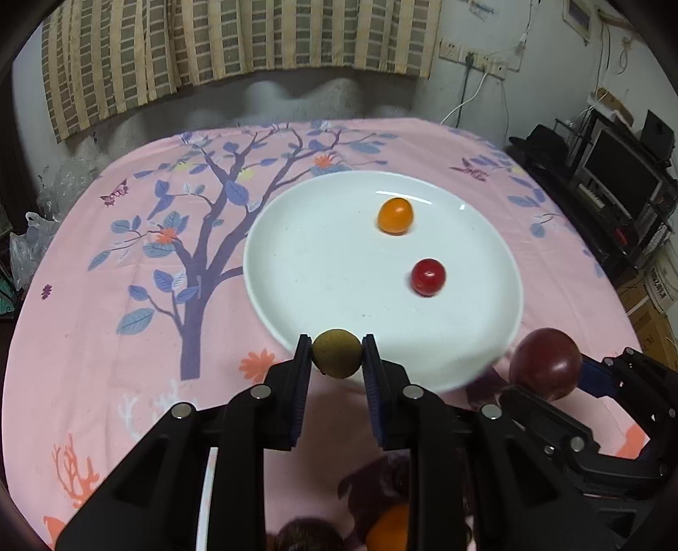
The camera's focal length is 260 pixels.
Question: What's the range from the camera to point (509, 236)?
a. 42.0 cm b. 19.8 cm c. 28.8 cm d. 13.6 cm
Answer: c

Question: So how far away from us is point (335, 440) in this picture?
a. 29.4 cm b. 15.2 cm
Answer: b

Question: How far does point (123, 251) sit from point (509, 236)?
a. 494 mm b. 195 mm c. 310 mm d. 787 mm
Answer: a

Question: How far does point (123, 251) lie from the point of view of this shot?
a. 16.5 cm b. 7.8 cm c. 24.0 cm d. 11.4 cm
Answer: c

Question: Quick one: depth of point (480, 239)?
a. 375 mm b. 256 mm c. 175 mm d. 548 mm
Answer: b

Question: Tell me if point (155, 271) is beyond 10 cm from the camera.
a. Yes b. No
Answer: a

